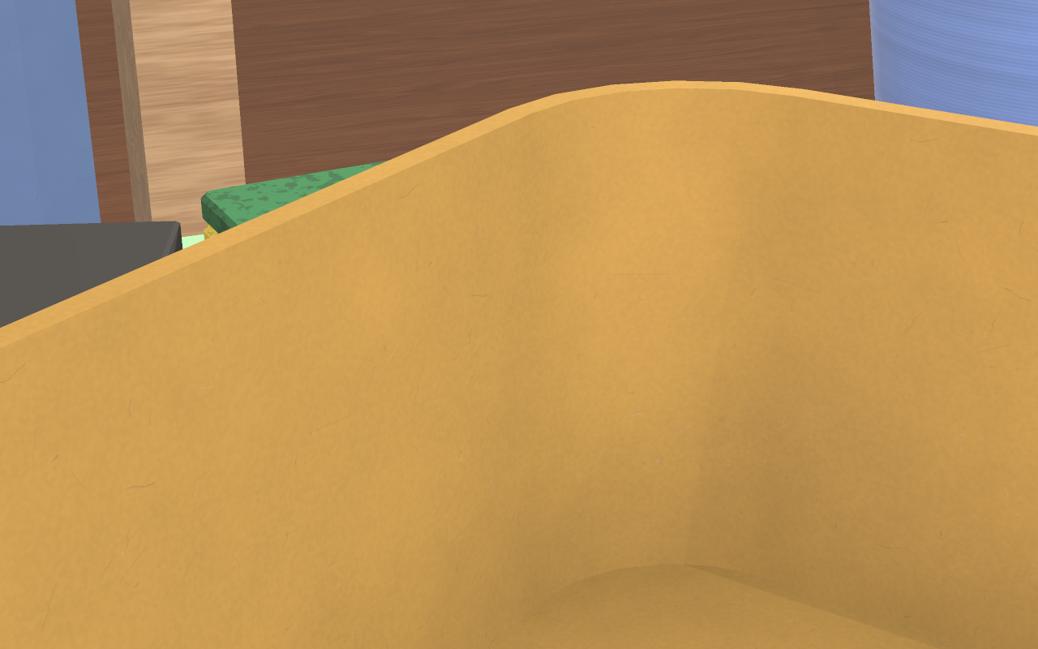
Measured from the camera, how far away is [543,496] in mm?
259

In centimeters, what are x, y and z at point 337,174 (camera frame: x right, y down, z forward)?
(-3.8, -3.2, 36.6)

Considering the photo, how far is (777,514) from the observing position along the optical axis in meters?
0.27

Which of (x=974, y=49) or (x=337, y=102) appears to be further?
(x=337, y=102)

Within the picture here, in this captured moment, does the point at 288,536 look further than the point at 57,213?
No

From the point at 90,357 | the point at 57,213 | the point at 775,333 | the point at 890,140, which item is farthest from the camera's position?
the point at 57,213

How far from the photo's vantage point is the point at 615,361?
0.26 m

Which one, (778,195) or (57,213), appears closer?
(778,195)

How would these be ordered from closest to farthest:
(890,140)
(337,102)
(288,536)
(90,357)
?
(90,357) < (288,536) < (890,140) < (337,102)

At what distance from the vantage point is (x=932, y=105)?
0.27 m

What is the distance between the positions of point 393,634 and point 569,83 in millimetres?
3406

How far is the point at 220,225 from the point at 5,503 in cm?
18.0

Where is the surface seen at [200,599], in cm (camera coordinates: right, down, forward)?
(-3.6, 3.1, 19.8)

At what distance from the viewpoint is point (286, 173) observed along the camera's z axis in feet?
10.10

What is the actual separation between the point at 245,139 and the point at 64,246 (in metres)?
2.97

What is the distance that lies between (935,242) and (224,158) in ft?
4.58

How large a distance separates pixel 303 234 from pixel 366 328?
0.061ft

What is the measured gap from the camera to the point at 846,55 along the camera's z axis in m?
3.77

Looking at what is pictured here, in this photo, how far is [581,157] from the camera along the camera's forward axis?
0.798 ft

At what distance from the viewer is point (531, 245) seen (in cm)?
24.1

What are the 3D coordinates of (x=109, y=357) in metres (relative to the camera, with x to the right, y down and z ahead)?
(-0.042, 0.003, 0.177)

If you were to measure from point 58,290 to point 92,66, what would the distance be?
3586mm

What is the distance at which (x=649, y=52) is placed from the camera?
3.81 m
